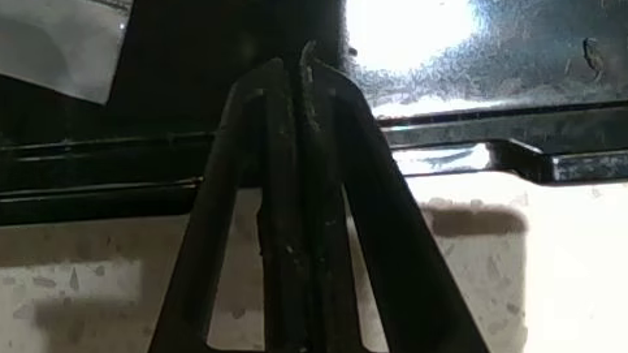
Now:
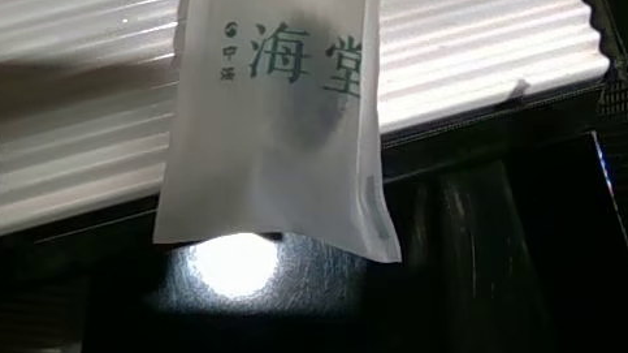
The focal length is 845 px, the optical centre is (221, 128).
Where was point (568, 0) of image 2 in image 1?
out of view
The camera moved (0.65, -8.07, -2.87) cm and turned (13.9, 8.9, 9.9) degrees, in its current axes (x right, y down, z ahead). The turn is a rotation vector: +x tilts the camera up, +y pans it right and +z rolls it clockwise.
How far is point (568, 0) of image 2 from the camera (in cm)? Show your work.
Match in image 1: out of view, so can't triangulate
Depth ≈ 15.5 cm
